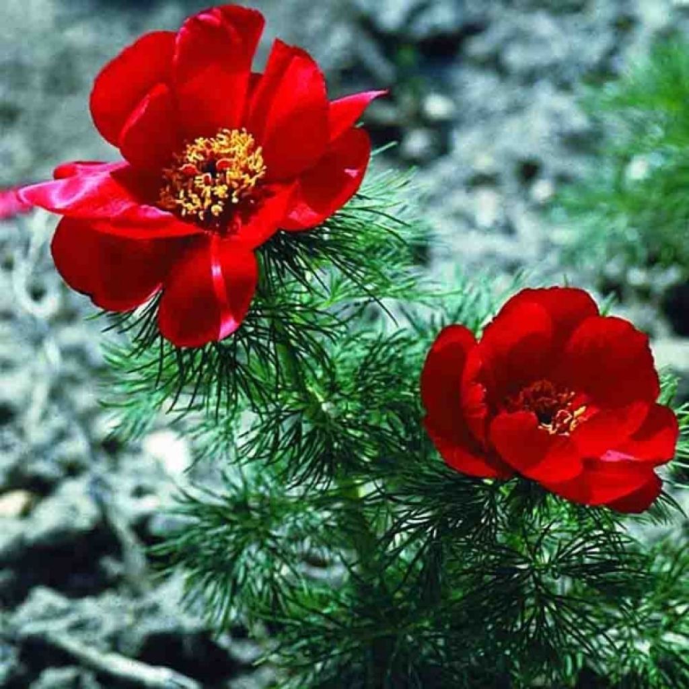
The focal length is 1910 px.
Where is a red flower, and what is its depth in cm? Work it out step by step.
Pixel: (202, 173)
Edges: (92, 299), (302, 52)
Apparent size = sqrt((302 - 92)^2 + (299 - 52)^2) = 324 px
Physical size ≈ 7.1 cm
Depth = focal length * physical size / apparent size = 1910 * 7.1 / 324 = 41.9 cm
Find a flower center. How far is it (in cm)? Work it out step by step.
Pixel: (212, 177)
Edges: (165, 208), (258, 145)
Apparent size = sqrt((258 - 165)^2 + (208 - 145)^2) = 112 px
Physical size ≈ 2.4 cm
Depth = focal length * physical size / apparent size = 1910 * 2.4 / 112 = 40.9 cm
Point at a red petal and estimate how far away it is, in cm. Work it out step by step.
Pixel: (107, 200)
Edges: (24, 188), (202, 230)
Apparent size = sqrt((202 - 24)^2 + (230 - 188)^2) = 183 px
Physical size ≈ 3.9 cm
Depth = focal length * physical size / apparent size = 1910 * 3.9 / 183 = 40.7 cm
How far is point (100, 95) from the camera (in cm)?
41.8
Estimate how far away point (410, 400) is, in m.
0.464
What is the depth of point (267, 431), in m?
0.448
